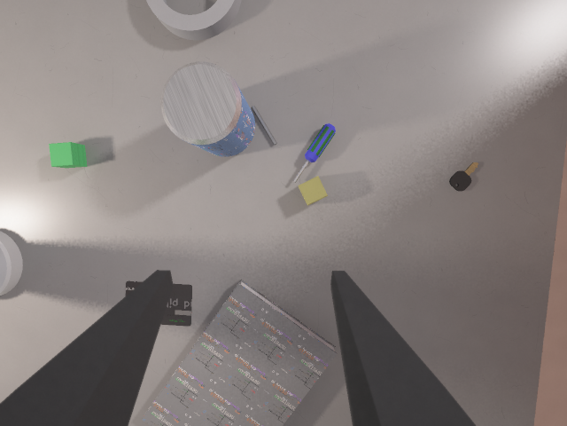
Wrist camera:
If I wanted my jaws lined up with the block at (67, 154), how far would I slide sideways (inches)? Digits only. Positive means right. -9
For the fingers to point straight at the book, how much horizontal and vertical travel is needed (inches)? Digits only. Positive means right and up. (-1, -11)
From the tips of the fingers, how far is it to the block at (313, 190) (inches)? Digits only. 10
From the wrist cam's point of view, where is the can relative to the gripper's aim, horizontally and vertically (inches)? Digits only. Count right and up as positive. (-2, 1)
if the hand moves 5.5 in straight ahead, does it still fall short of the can yes
